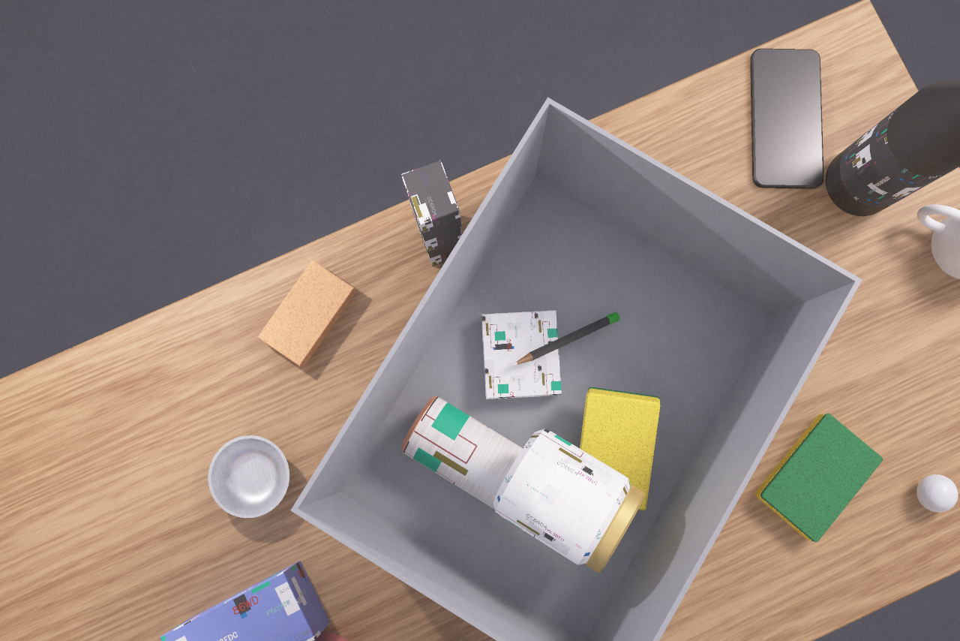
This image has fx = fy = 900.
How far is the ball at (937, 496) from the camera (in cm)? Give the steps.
Real size ≈ 3.6 cm
Endpoints: (937, 474), (937, 511)
Size in the image = 511 − 474 = 37 px
Distance = focal length × real size / size in the image = 900 × 3.6 / 37 = 87.6 cm
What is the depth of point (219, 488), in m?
0.92
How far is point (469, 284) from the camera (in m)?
0.96
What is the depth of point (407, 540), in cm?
88.2
